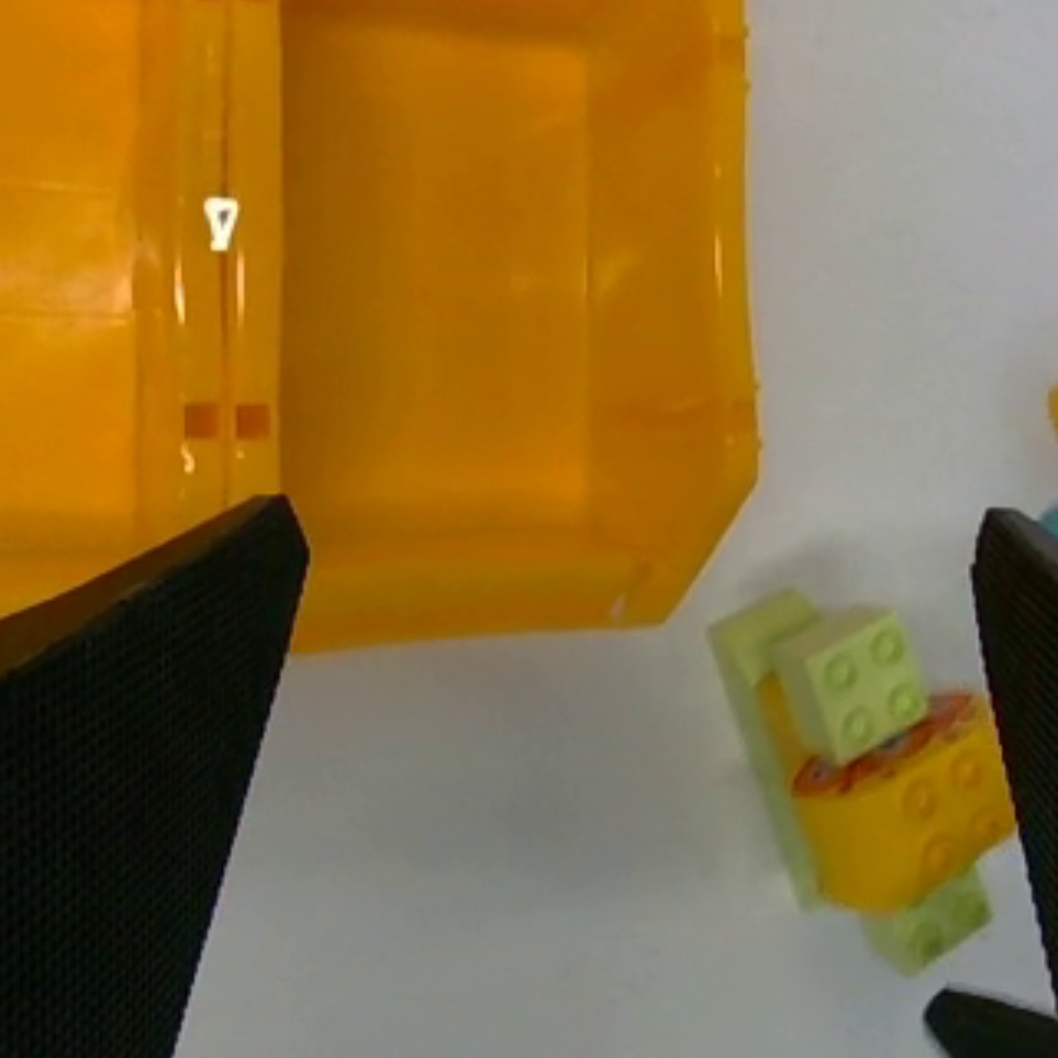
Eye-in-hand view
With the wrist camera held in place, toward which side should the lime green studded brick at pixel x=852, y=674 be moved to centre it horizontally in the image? left
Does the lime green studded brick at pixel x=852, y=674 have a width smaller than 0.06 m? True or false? true
